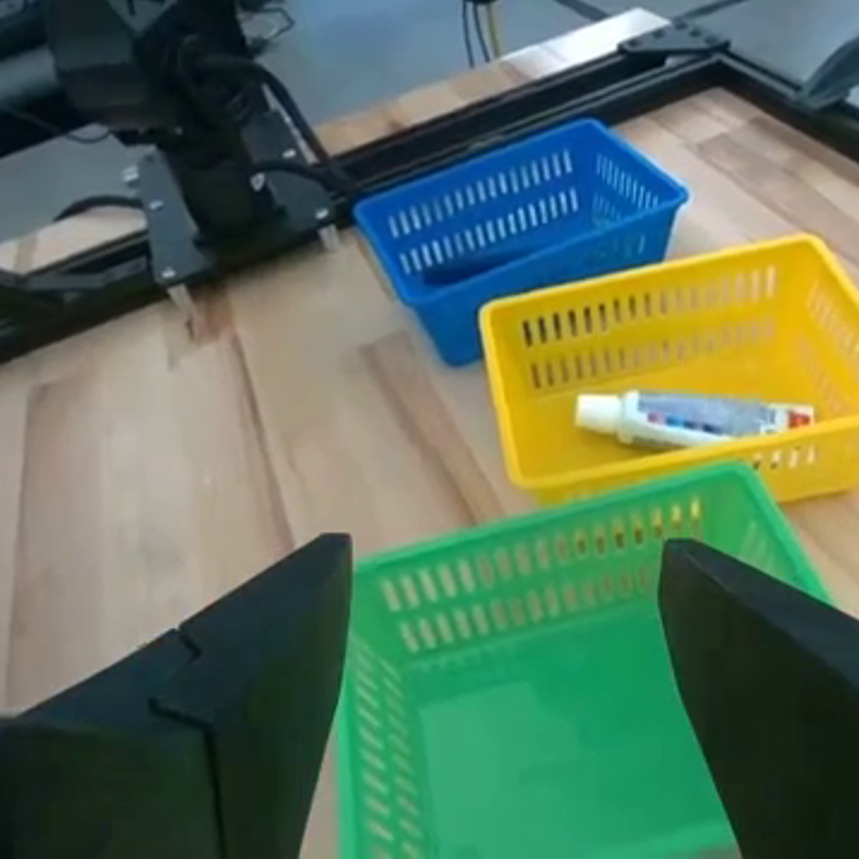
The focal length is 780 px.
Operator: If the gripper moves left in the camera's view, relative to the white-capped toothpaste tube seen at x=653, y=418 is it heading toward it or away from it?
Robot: Away from it
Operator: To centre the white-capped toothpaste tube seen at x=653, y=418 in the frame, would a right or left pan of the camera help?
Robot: Right
